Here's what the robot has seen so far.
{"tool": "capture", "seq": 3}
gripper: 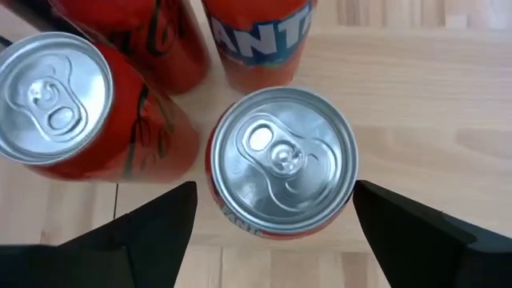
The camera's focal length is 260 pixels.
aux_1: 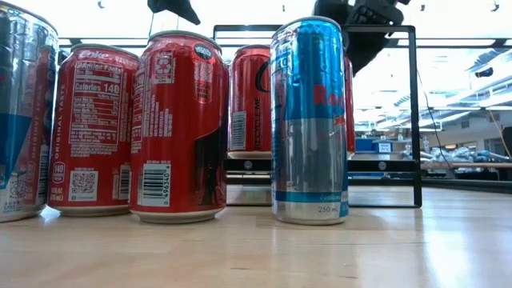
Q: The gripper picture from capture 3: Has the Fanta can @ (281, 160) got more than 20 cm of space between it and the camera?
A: nope
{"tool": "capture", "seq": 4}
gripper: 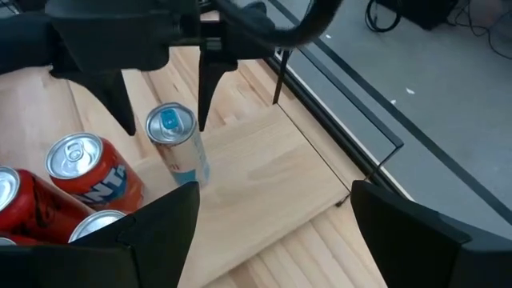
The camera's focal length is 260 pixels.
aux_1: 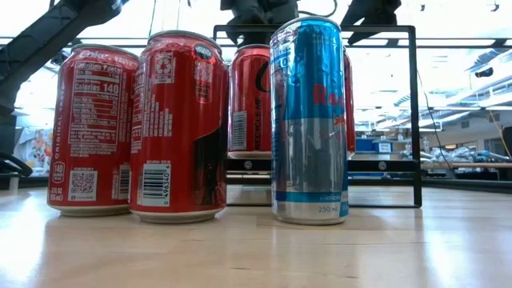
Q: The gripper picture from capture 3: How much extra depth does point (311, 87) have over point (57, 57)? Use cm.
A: 12.3
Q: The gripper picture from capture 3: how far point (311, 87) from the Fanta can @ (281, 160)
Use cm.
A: 15.1
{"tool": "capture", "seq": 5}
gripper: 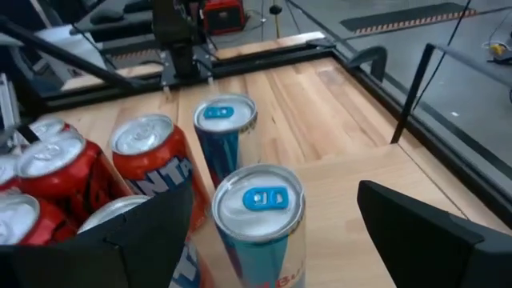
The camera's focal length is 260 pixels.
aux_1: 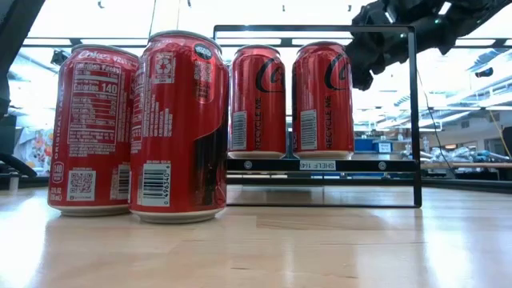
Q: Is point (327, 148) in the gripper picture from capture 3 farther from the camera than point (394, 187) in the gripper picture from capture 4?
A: nope
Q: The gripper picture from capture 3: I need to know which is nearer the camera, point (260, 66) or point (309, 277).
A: point (260, 66)
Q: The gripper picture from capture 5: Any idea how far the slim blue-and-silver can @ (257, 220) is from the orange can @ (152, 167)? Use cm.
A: 11.4
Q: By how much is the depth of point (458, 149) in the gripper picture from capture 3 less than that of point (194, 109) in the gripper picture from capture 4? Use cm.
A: 29.0
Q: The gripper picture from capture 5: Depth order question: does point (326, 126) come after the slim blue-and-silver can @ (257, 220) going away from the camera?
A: yep
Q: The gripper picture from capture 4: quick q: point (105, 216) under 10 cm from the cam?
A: nope
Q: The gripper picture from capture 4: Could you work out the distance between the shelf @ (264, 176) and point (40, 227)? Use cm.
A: 26.9
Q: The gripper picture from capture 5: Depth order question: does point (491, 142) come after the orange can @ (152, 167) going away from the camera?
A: yep
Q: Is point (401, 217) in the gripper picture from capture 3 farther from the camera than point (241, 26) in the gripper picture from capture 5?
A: nope
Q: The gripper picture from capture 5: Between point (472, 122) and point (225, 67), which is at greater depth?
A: point (472, 122)
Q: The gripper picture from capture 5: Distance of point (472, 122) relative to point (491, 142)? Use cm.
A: 19.1
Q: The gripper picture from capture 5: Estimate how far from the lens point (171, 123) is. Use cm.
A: 22.8
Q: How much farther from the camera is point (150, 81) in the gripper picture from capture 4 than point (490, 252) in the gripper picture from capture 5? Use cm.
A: 48.7
